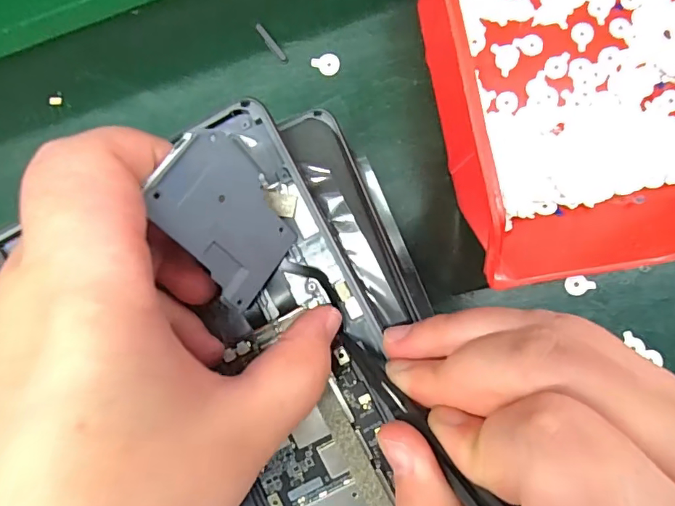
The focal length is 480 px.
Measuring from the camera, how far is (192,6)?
0.220 meters

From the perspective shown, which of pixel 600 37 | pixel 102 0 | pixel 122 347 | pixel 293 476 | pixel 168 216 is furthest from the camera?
pixel 102 0

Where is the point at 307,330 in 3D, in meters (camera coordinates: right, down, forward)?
(-0.009, 0.023, 0.141)

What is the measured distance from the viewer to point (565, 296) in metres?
0.205

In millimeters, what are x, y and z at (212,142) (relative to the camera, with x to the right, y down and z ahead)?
(-34, -30, 132)

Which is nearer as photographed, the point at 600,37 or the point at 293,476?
the point at 293,476

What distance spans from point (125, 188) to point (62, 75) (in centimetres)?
14.8

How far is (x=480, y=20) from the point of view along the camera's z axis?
207mm

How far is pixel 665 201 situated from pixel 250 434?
0.177 metres

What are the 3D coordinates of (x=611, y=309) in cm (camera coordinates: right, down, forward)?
(11.5, 2.4, 20.2)

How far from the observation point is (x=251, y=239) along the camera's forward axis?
150 millimetres

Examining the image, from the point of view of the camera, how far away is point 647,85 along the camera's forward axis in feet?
0.658

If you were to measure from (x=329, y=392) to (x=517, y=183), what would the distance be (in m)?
0.116

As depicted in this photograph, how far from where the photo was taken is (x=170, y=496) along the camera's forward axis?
0.099 meters

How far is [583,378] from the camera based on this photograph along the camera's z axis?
0.104m

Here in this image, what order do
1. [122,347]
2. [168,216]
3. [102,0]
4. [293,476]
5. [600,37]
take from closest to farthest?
[122,347] → [168,216] → [293,476] → [600,37] → [102,0]

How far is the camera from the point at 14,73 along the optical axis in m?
0.220

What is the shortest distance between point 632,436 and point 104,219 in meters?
0.117

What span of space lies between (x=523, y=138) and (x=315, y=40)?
0.330ft

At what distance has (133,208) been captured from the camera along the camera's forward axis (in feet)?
0.360

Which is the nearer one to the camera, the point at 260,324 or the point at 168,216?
the point at 168,216

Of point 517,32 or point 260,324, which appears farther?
point 517,32

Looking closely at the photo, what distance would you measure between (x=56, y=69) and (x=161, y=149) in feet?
0.441
